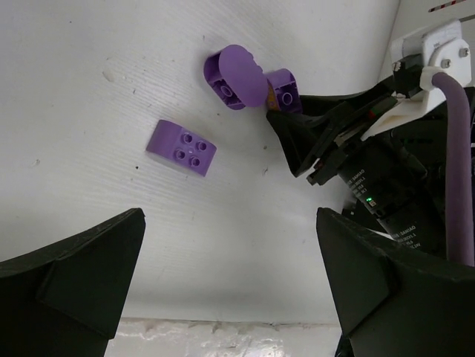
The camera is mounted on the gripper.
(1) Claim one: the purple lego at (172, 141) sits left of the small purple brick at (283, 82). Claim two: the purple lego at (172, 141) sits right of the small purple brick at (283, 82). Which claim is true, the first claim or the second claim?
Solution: the first claim
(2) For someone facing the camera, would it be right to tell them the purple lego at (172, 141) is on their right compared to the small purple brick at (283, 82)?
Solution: yes
